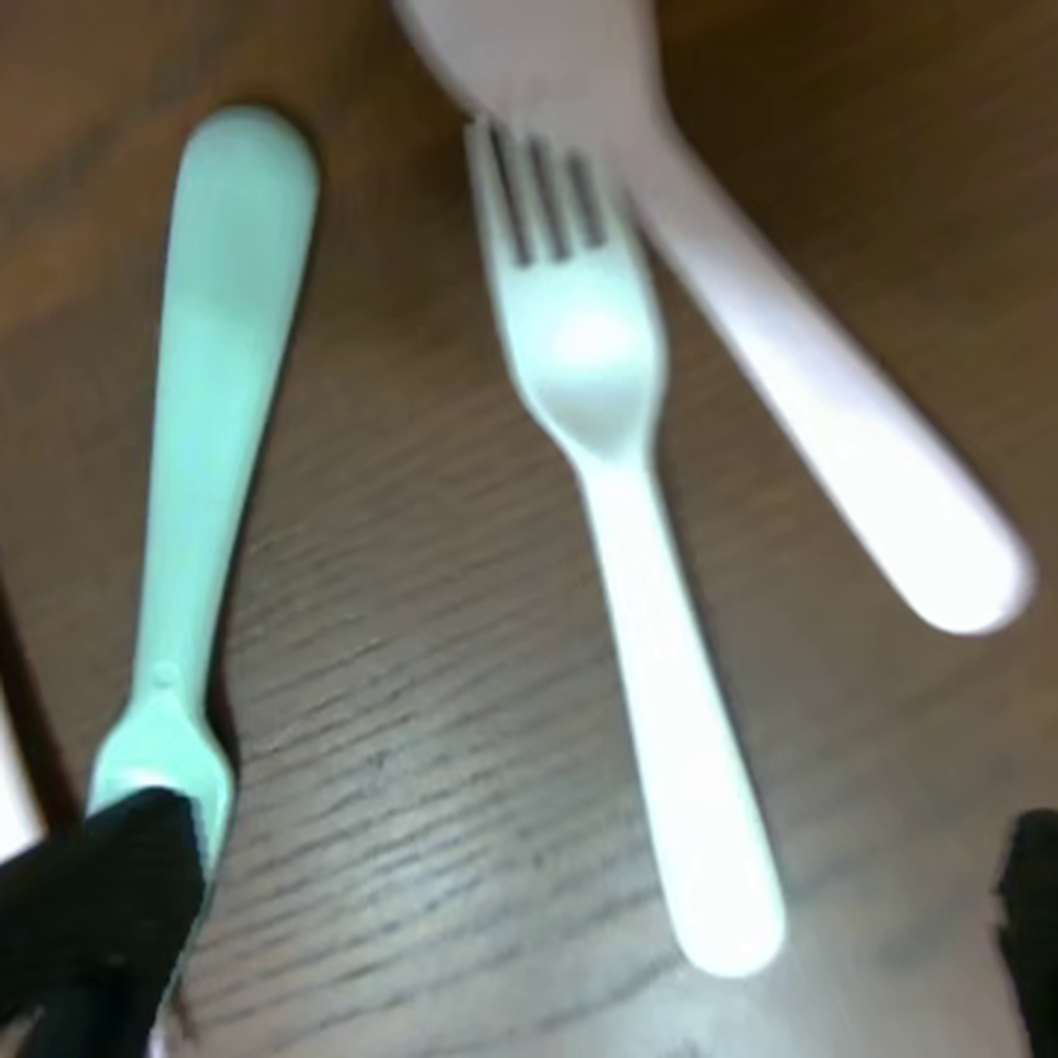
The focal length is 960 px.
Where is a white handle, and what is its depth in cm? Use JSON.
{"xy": [715, 868], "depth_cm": 18.6}
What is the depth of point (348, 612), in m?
0.18
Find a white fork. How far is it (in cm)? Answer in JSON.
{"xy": [580, 318], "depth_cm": 16.5}
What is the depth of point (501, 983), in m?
0.19
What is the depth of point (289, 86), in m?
0.16
